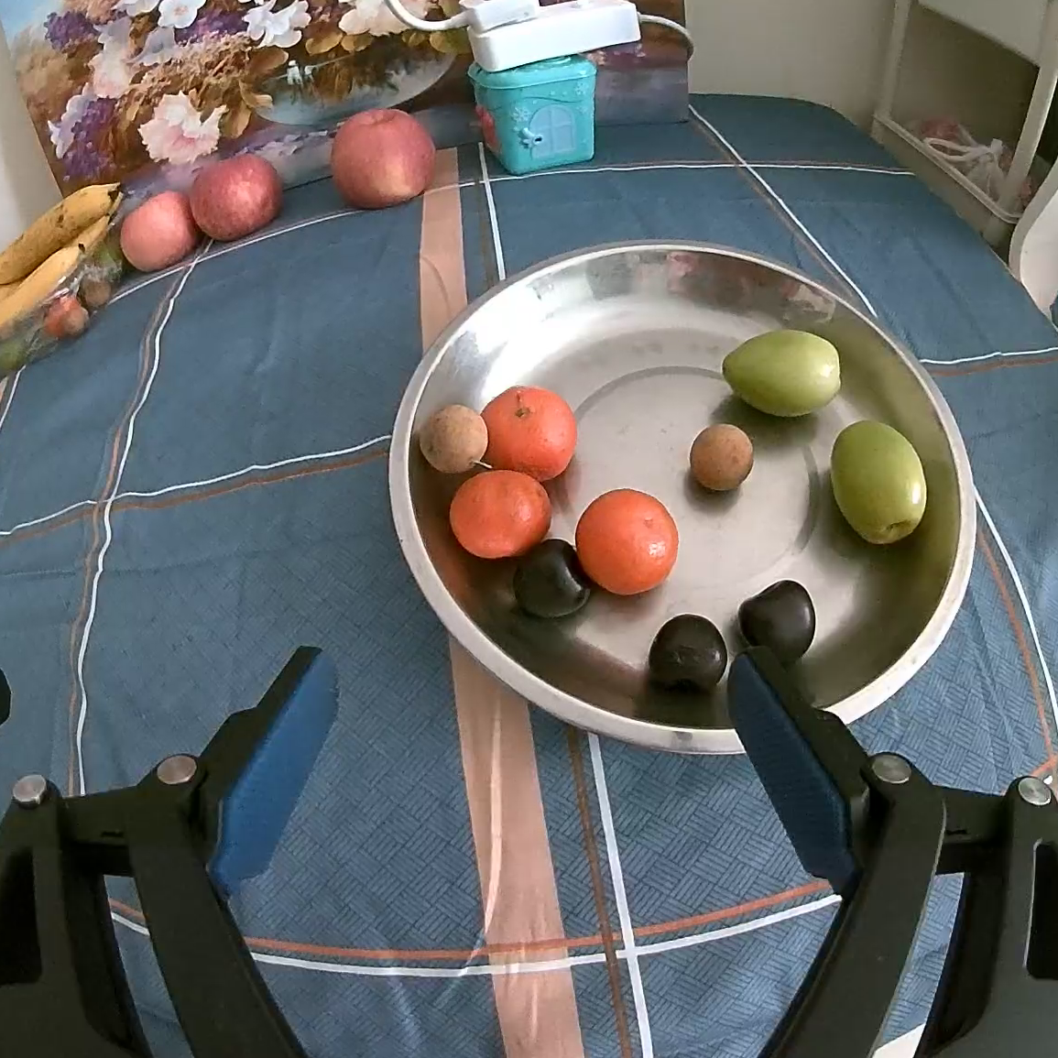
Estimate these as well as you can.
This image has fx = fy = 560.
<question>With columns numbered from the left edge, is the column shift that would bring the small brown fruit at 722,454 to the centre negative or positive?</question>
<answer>negative</answer>
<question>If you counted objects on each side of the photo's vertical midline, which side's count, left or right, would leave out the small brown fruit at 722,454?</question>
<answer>left</answer>
